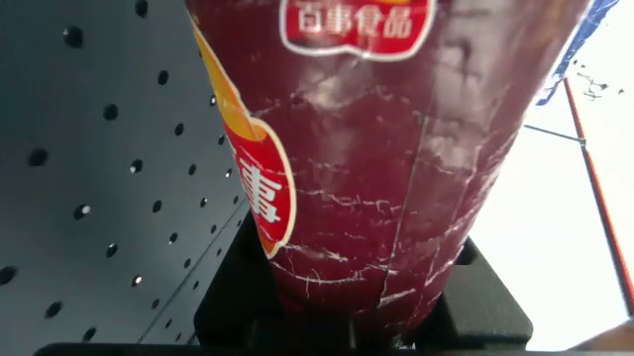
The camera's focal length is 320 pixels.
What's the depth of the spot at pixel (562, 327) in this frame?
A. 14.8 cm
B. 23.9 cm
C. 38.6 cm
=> B
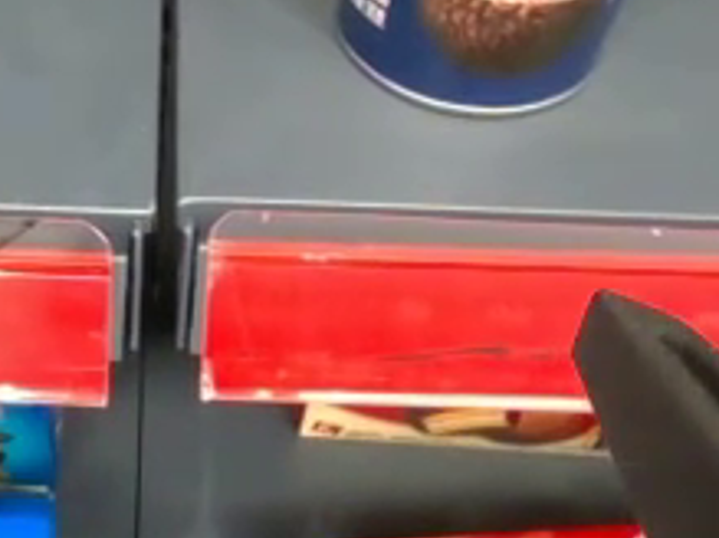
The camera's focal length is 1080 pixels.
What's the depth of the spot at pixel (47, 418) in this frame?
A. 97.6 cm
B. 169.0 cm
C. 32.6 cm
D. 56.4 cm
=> D
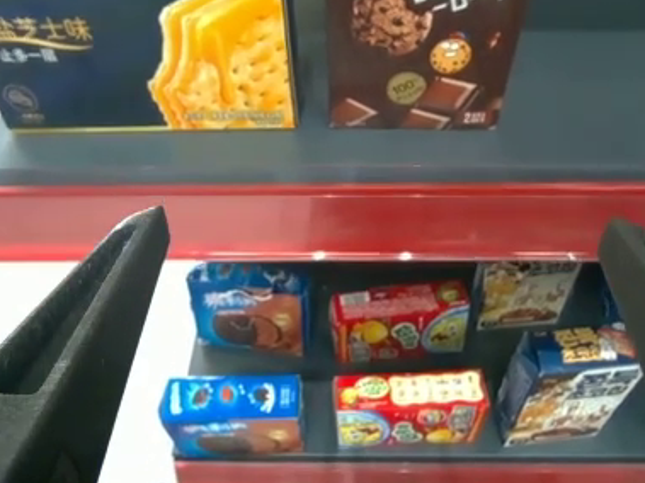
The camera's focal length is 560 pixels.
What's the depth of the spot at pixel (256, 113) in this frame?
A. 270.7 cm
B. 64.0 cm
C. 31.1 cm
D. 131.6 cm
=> C
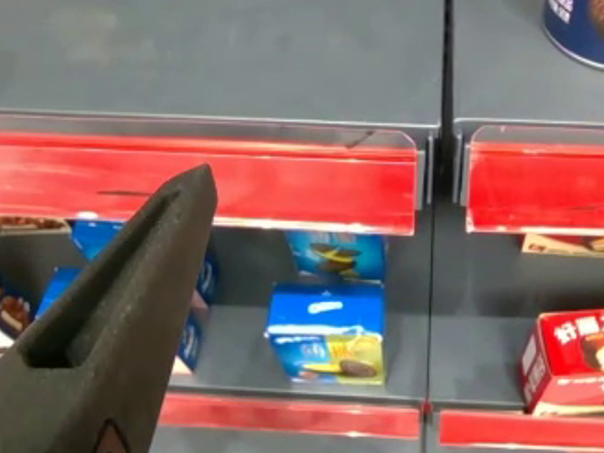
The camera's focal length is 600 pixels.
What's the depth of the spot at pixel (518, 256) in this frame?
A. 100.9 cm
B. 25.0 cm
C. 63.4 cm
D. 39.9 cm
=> C
